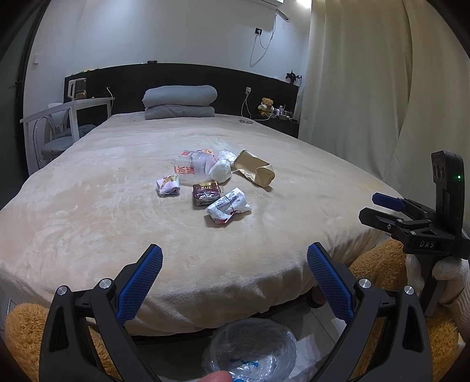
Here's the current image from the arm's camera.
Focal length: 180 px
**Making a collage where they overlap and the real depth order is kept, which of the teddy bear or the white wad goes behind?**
the teddy bear

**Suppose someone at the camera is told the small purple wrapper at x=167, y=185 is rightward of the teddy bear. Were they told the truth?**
no

